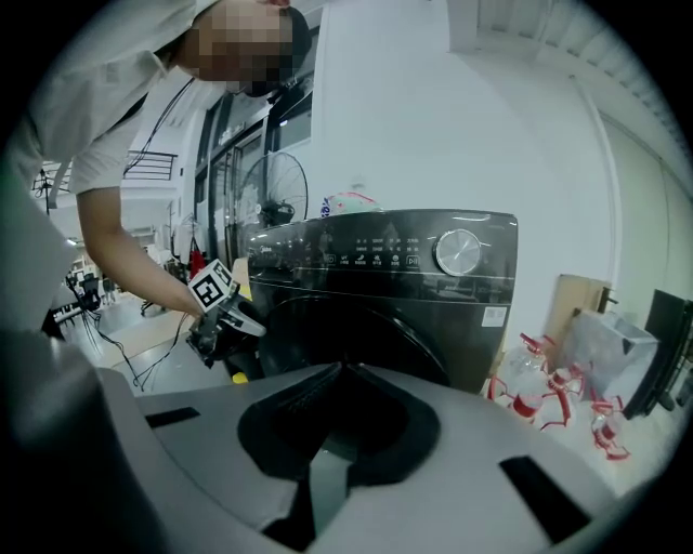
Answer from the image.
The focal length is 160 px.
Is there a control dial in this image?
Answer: yes
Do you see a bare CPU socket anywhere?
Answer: no
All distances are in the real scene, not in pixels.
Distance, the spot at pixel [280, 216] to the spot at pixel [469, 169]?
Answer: Roughly 123.3 centimeters.
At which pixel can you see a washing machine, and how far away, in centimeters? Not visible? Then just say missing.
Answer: [412, 271], 23.4 centimeters
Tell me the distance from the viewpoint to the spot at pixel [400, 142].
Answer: Estimated at 82.9 centimeters.
